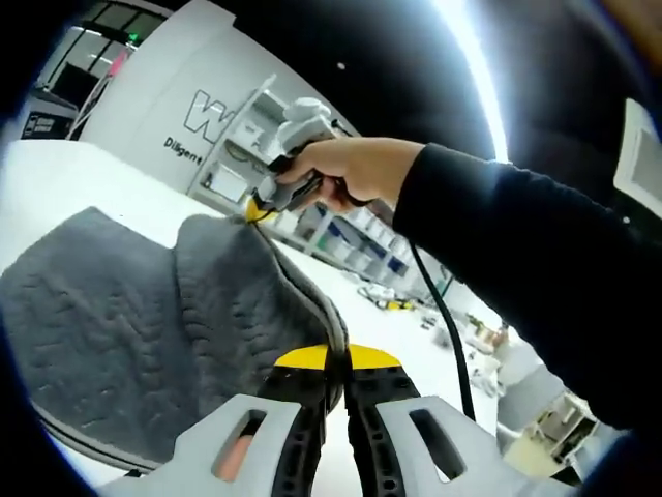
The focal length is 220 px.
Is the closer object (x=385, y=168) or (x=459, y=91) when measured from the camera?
(x=385, y=168)

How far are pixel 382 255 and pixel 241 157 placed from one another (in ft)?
10.166

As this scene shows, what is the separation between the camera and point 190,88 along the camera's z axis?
5.062 ft

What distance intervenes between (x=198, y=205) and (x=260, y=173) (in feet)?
6.377

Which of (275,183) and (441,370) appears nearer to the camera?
(275,183)

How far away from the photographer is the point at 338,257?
3.144 m

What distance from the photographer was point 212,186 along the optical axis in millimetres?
1919

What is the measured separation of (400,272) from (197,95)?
4.841 m

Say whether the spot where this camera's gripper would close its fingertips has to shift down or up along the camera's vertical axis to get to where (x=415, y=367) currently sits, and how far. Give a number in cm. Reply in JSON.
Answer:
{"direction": "down", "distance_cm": 24.1}

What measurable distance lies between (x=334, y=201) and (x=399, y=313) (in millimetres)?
991

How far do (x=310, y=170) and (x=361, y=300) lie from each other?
28.91 inches

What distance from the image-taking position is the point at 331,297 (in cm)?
69.1

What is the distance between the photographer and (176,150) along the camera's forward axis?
1.773 m

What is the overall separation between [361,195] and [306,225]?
9.791ft

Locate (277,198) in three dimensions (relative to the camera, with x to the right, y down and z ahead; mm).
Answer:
(-77, -67, 283)

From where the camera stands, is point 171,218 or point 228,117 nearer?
point 171,218

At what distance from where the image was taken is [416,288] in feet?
17.501

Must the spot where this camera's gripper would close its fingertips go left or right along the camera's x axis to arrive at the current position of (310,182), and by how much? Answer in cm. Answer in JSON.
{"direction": "left", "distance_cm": 3.0}

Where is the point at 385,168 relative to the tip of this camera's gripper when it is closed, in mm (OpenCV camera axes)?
(49, -124, 67)

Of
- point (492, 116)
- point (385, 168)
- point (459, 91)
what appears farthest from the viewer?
point (459, 91)

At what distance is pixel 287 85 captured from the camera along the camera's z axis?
2222mm

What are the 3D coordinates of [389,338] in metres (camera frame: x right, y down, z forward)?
(0.160, 0.264, 0.594)

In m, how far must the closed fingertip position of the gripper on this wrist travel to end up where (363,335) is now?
0.412

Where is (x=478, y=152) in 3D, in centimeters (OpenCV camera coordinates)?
(193.6, -128.4, 230.1)

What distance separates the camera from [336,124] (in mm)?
256

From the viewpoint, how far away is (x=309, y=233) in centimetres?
325.5

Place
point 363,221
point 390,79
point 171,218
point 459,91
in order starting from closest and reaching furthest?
point 171,218 → point 459,91 → point 390,79 → point 363,221
